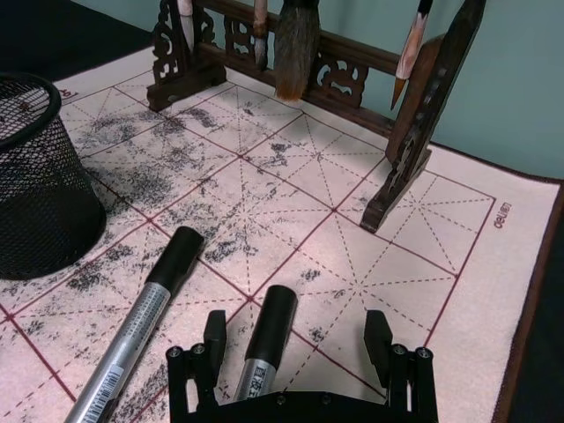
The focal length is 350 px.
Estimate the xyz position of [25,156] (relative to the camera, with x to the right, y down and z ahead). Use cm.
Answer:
(-12.8, -2.8, 17.3)

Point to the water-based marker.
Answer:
(269, 327)

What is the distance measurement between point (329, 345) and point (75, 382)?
0.448ft

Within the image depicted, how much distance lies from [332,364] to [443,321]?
7.5cm

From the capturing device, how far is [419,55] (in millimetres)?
213

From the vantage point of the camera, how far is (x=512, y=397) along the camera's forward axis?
0.582 feet

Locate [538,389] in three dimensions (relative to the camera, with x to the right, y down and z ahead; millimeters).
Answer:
(135, 93, 180)

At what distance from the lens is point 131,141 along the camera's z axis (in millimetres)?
318

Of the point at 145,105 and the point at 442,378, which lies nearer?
the point at 442,378

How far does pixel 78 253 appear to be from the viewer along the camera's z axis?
0.228 m

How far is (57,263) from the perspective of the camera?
8.62 inches

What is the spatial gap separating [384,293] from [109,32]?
50.4 centimetres

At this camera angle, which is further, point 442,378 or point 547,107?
point 547,107

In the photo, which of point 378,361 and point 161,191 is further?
point 161,191

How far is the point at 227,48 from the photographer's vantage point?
0.315m

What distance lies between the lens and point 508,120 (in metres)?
0.302

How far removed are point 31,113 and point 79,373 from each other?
161mm

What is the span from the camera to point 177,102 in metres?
0.368
